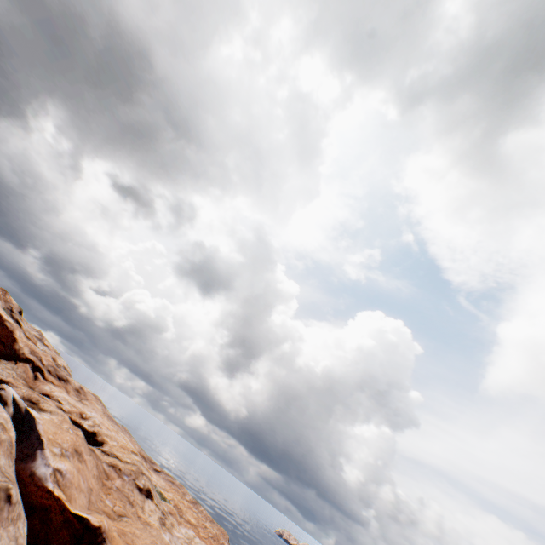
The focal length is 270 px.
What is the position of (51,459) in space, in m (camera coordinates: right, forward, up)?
(-17.08, 21.06, -14.45)

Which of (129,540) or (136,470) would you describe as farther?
(136,470)

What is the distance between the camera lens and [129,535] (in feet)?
76.1

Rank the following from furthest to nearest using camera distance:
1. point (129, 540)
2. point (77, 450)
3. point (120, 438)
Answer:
point (120, 438)
point (77, 450)
point (129, 540)

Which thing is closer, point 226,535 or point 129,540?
point 129,540

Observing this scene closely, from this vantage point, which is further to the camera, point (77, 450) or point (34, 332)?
point (34, 332)

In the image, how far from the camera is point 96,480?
25828 mm

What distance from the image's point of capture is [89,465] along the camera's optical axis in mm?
25672

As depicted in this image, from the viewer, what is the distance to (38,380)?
132 feet

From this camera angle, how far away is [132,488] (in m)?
29.5

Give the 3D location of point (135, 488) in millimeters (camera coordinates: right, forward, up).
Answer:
(-15000, 29906, -23691)

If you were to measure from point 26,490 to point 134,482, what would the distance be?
45.9 feet

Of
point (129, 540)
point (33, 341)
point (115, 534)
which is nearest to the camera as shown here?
point (115, 534)

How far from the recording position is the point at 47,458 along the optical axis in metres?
20.8

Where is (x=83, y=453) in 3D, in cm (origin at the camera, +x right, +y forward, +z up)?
(-1756, 2538, -1685)

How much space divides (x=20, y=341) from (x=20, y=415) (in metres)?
24.1

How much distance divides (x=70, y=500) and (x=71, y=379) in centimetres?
3373

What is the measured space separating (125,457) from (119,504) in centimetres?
709

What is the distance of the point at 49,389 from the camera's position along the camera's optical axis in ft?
131

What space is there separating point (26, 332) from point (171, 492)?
40455 millimetres

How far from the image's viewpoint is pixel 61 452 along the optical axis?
22469 mm

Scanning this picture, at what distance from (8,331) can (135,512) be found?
30342mm

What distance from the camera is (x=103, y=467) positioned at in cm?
2795
